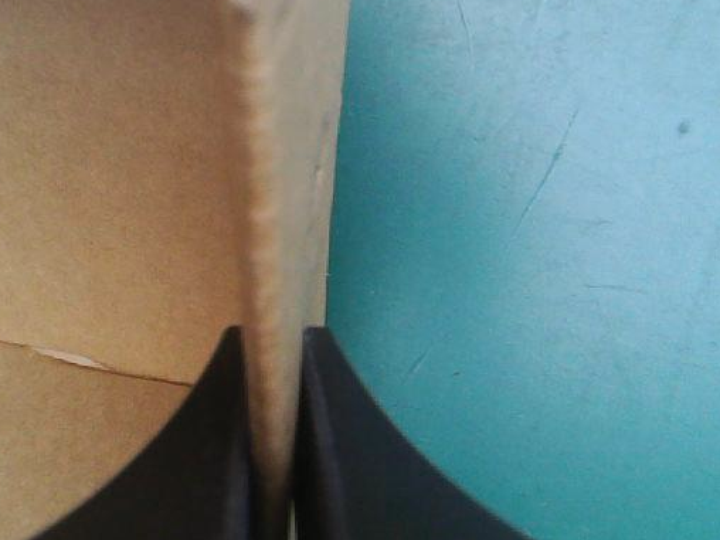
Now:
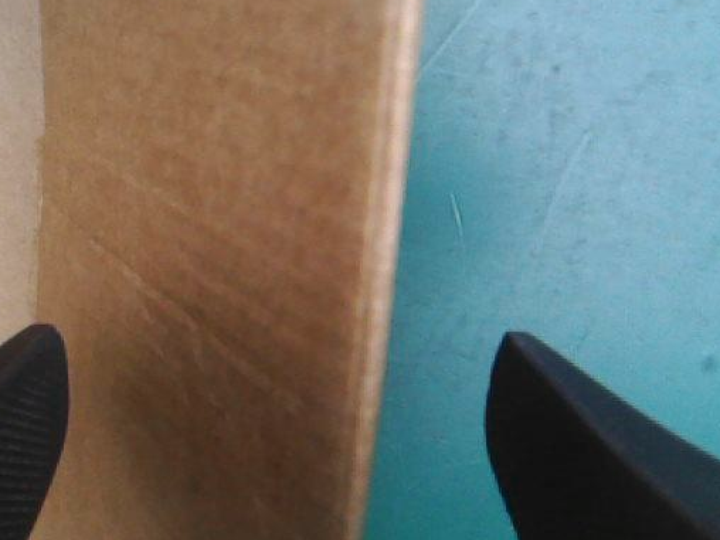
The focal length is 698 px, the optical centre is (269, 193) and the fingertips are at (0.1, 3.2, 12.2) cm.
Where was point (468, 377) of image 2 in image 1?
[479, 157]
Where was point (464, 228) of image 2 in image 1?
[471, 31]
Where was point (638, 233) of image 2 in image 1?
[612, 22]
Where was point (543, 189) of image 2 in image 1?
out of view
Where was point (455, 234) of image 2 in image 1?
[465, 36]
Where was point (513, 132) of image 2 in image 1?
out of view
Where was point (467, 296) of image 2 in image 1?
[476, 88]
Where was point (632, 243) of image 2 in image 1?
[608, 31]
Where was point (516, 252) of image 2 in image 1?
[514, 47]
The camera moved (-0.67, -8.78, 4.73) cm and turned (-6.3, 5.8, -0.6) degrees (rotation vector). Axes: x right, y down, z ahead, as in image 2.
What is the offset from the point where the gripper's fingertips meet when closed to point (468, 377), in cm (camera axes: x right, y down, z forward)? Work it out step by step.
Match in image 1: (479, 157)
Lens distortion: small
With the camera's turn undone = (479, 157) rotated by (6.3, -5.8, 0.6) degrees = (407, 83)
Shift in y = 83 - 377 = -294 px
Pixels from centre = 83 - 193 = -110 px
Depth = (focal length · move down - pixels from centre · move ahead) / shift = (698 · (-8.78) - (-110) · 4.73) / (-294) = (-6128.44 - (-520.3)) / (-294) = -5608.14 / (-294) = 19.1 cm
Right of the camera = (x - centre x) · depth / focal length = (468 - 269) · 19.1 / 698 = 5.4 cm
Down from the camera = (y - centre y) · depth / focal length = (377 - 193) · 19.1 / 698 = 5.0 cm
From the fingertips = (right, down, depth) - fingertips = (5.4, 5.0, 19.1) - (0.1, 3.2, 12.2) = (5.3, 1.8, 6.9) cm
Between the fingers? no
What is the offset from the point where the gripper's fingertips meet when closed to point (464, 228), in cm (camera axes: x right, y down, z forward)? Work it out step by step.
Match in image 1: (471, 31)
Lens distortion: small
With the camera's turn undone = (471, 31) rotated by (6.3, -5.8, 0.6) degrees = (404, -46)
Shift in y = -46 - 228 = -274 px
Pixels from centre = -46 - 193 = -239 px
Depth = (focal length · move down - pixels from centre · move ahead) / shift = (698 · (-8.78) - (-239) · 4.73) / (-274) = (-6128.44 - (-1130.47)) / (-274) = -4997.97 / (-274) = 18.2 cm
Right of the camera = (x - centre x) · depth / focal length = (464 - 269) · 18.2 / 698 = 5.1 cm
Down from the camera = (y - centre y) · depth / focal length = (228 - 193) · 18.2 / 698 = 0.9 cm
From the fingertips = (right, down, depth) - fingertips = (5.1, 0.9, 18.2) - (0.1, 3.2, 12.2) = (5.0, -2.3, 6.0) cm
Between the fingers? no
